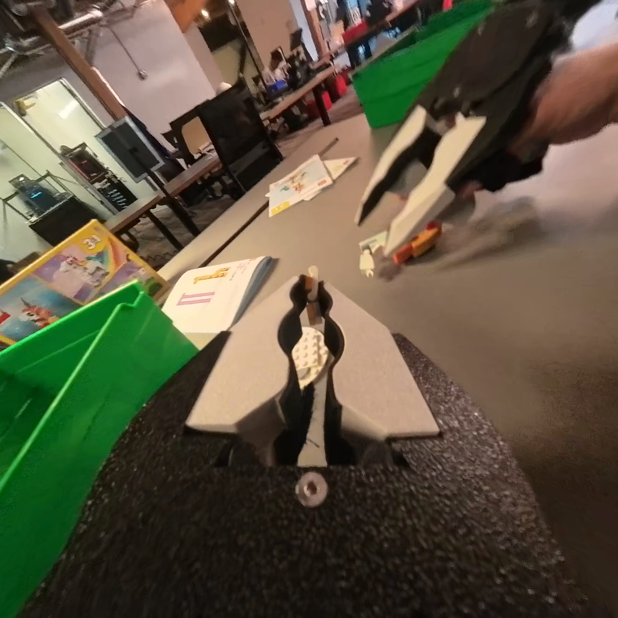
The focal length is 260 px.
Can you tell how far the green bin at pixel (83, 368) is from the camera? approximately 6.3 in
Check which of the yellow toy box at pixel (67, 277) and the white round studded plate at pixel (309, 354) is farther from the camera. the yellow toy box
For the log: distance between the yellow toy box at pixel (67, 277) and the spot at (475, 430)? approximately 19.4 in
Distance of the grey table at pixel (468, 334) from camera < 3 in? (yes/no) no
